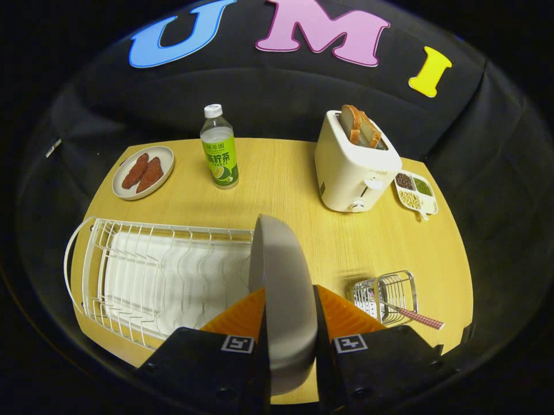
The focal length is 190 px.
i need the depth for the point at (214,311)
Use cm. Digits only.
24.7

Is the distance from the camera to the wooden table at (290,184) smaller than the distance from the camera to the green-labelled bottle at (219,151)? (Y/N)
N.

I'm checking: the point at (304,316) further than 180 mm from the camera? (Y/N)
N.

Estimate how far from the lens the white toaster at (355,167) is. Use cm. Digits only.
27.5

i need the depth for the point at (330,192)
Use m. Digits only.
0.352

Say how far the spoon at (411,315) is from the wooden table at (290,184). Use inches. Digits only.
15.1

